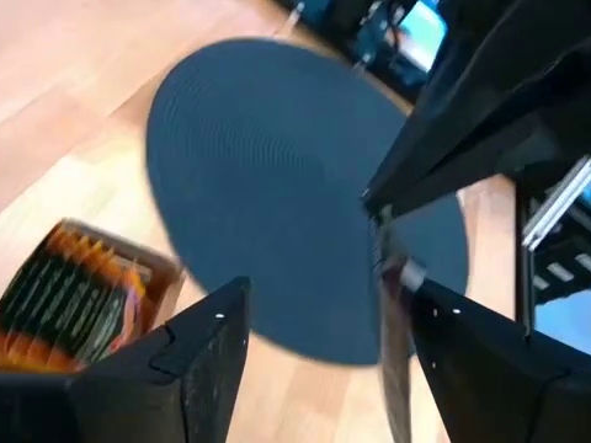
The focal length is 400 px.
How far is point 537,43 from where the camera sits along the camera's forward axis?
0.359 ft

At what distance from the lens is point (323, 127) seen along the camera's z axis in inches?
17.86

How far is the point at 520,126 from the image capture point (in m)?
0.12

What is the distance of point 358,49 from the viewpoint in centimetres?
53.4

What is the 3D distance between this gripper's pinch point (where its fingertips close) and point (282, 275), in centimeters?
23.0

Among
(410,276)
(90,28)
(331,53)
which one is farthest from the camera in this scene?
(331,53)

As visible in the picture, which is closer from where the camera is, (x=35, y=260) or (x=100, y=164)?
(x=35, y=260)

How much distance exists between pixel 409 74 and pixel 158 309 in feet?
1.58

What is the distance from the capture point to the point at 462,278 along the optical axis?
0.45 m

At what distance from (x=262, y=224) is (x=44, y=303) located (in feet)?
0.64

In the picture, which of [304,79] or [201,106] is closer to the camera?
[201,106]

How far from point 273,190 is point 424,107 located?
25.0 centimetres

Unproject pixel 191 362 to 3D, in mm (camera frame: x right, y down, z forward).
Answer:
(-18, 24, 66)

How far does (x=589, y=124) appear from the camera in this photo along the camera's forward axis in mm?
115

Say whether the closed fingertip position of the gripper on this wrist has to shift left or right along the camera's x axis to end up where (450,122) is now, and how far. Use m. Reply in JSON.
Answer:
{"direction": "right", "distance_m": 0.040}

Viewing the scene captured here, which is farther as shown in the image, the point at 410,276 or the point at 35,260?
the point at 35,260

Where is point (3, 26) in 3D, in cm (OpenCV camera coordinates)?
(-24.2, -16.1, 31.9)

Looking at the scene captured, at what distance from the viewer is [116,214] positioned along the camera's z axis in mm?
294

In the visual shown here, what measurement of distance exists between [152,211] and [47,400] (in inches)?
11.46

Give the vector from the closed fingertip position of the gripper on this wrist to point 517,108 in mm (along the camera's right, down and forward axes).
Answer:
(62, -55, 15)

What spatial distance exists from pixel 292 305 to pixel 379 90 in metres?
0.35

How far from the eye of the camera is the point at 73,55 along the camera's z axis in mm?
339

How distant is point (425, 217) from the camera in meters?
0.47

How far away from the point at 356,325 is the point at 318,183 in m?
0.14

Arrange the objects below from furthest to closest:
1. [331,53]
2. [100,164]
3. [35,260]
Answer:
[331,53] > [100,164] > [35,260]

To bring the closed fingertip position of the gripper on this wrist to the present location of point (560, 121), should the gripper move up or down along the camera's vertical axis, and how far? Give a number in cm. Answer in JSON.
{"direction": "up", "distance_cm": 4.9}

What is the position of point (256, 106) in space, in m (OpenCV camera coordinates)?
(-0.041, -0.121, 0.418)
